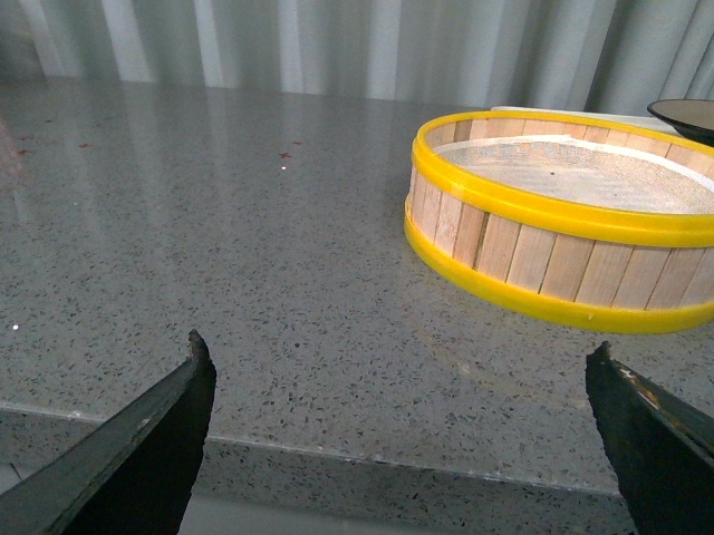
**Question:** What is the Euclidean distance between the spot at (664, 354) and the spot at (412, 77) (centimetres)?
**Answer:** 64.8 cm

**Question:** Could you estimate how far the spot at (664, 354) is from the camera (centimetres)?
**Answer:** 22.1 cm

**Question:** Is the distance from the camera to the spot at (374, 246) greater than the distance to the spot at (412, 77)?
**Answer:** no

**Question:** How far from the spot at (112, 104) is the spot at (334, 333) (centimetres)?
**Answer:** 63.4 cm

**Question:** In terms of distance to the camera, which is greater: the spot at (635, 486) or the spot at (112, 104)?
**Answer:** the spot at (112, 104)

**Question:** What is the distance between the camera and the spot at (334, 333) (centimetres)?
**Answer:** 22.3 cm

